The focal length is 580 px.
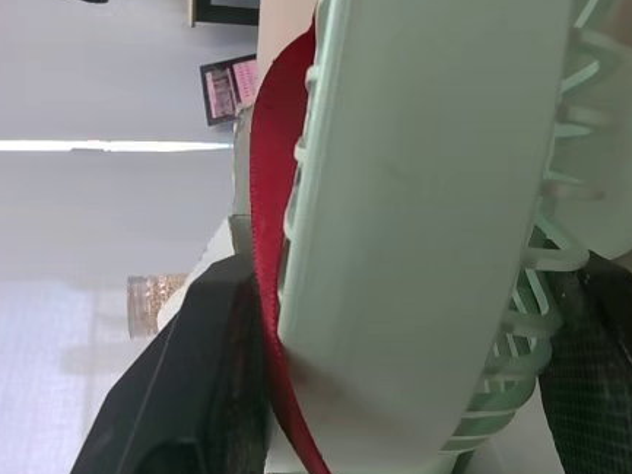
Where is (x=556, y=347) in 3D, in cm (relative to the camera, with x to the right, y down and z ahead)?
(3.3, 1.5, 7.6)

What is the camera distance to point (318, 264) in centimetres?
6.1

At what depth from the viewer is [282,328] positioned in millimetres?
65

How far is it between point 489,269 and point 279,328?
24 millimetres

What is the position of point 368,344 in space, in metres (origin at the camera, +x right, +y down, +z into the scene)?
(0.006, 0.012, 0.065)

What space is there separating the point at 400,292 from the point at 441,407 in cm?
1.8

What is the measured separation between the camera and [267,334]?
0.221 feet

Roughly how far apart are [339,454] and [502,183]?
4.0 cm

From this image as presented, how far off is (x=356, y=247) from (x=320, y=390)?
19 mm

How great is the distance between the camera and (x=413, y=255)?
6.1 centimetres

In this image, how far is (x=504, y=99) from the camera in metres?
0.058

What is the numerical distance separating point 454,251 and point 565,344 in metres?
0.026

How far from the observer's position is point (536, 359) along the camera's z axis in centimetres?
7.1

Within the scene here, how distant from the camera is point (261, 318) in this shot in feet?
0.229

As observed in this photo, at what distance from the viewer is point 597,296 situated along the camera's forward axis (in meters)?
0.069

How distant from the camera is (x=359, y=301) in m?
0.063

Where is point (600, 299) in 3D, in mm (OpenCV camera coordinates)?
(35, 8, 68)
